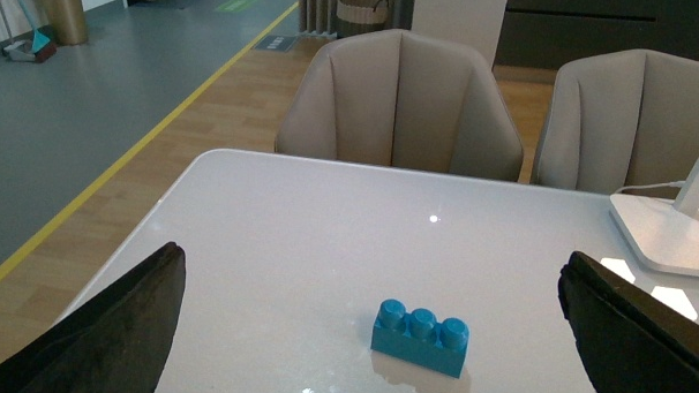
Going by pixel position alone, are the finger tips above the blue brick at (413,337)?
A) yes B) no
A
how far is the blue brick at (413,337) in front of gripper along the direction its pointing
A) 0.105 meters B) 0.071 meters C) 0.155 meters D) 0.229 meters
D
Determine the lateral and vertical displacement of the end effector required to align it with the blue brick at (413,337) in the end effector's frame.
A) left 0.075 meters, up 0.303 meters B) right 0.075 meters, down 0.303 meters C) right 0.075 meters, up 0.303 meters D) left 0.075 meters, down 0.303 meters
B
